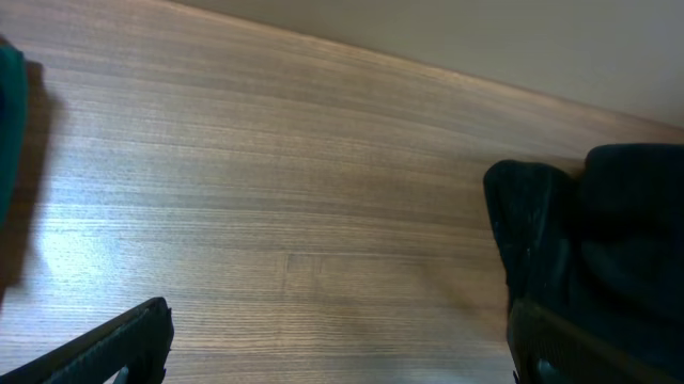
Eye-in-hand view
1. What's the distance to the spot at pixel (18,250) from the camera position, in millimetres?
The camera is 310 millimetres from the spot at pixel (18,250).
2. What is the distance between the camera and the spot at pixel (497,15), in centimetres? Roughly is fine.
Around 40 centimetres.
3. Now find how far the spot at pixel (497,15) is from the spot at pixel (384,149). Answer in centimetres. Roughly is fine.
Just about 20 centimetres.
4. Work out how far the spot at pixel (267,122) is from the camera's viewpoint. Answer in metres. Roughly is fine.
Close to 0.41 metres.
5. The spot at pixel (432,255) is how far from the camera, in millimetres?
It's roughly 426 millimetres from the lens.
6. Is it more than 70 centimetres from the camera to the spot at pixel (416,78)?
nope
